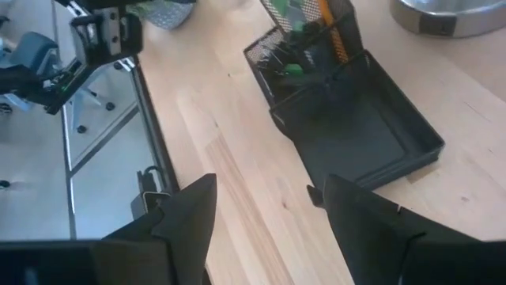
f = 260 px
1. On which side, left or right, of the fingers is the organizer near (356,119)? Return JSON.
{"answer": "right"}
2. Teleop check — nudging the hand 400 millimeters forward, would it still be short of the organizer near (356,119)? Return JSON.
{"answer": false}
